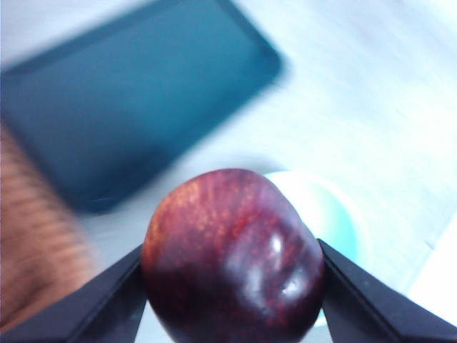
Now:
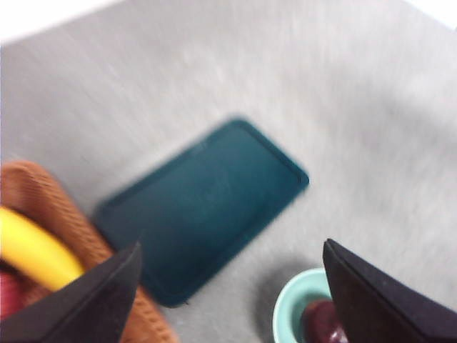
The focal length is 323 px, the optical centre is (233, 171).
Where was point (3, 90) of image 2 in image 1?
out of view
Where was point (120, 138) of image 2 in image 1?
out of view
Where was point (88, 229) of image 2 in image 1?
out of view
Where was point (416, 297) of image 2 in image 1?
on the gripper
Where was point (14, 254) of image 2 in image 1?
out of view
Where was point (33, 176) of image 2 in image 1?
out of view
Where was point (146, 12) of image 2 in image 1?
out of view
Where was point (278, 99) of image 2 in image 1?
out of view
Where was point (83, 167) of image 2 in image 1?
out of view
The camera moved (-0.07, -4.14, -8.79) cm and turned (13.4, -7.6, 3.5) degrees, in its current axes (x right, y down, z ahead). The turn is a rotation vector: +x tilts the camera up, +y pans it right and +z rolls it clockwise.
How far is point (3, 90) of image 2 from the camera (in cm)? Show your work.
Match in image 1: out of view, so can't triangulate
Depth ≈ 48.6 cm
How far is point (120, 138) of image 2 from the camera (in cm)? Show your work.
Match in image 1: out of view, so can't triangulate
Depth ≈ 47.0 cm
